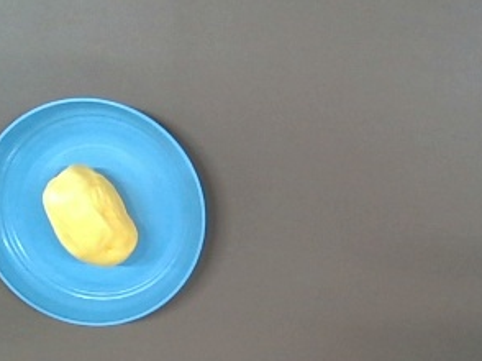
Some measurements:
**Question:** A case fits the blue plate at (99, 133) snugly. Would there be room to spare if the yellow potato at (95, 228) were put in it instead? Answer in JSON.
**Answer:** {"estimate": "yes"}

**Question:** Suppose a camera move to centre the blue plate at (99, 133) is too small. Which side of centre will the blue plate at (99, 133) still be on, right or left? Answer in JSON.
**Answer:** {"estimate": "left"}

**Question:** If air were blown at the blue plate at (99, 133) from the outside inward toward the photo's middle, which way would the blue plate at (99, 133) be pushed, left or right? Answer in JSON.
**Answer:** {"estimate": "right"}

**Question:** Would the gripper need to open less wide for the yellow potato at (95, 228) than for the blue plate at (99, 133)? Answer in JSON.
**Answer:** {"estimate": "yes"}

